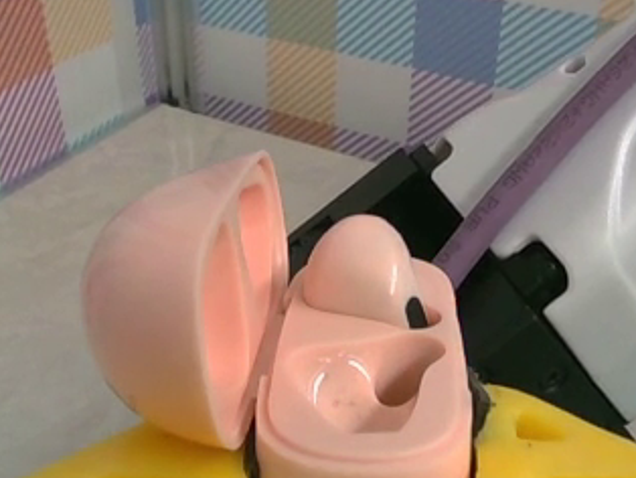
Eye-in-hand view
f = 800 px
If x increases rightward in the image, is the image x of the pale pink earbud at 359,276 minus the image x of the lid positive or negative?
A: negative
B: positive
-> B: positive
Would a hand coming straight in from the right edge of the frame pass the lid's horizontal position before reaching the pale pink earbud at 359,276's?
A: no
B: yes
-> A: no
